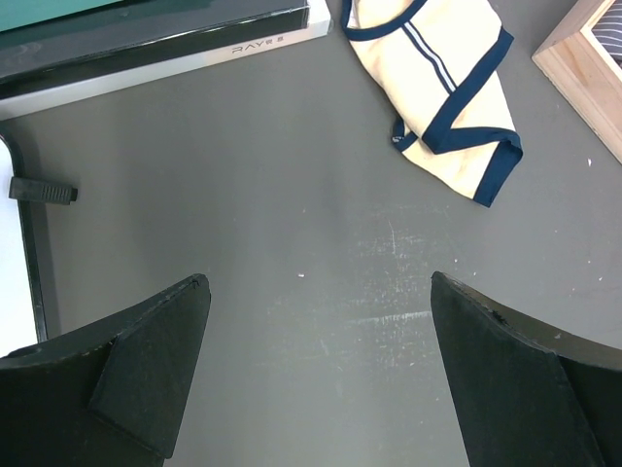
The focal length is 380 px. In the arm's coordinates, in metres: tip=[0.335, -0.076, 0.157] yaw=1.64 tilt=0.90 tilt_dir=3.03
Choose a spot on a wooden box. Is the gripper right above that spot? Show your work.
Wooden box: pixel (570, 57)
Going straight down, the gripper lands at: (281, 260)
Gap right in the picture ≈ 0.225 m
Gap up in the picture ≈ 0.157 m
Picture right, in the arm's axes = (cos(yaw), sin(yaw)) = (cos(1.64), sin(1.64)) = (-0.069, 0.998)
Picture up, in the arm's axes = (-sin(yaw), cos(yaw)) = (-0.998, -0.069)
Move = gap right × picture right + gap up × picture up = 0.225 × (-0.069, 0.998) + 0.157 × (-0.998, -0.069) = (-0.172, 0.214) m
Goal = tip + move = (0.335, -0.076) + (-0.172, 0.214) = (0.163, 0.138) m
Distance to move = √((-0.172)² + 0.214²) = 0.275 m
Lined up (within 0.02 m)? 0.275 ≥ 0.02, so no
